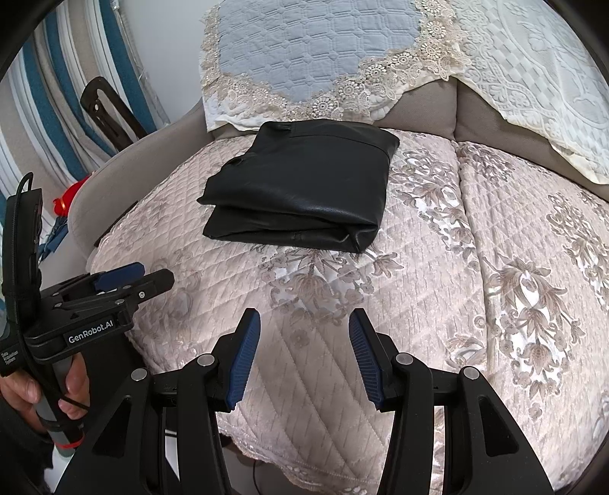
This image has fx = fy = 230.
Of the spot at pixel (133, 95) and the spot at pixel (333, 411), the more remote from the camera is the spot at pixel (133, 95).
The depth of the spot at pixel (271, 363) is 179 mm.
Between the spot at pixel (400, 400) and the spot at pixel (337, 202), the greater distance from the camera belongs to the spot at pixel (337, 202).
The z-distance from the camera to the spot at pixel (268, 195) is 234 mm.
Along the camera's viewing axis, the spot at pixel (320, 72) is 411 mm out.
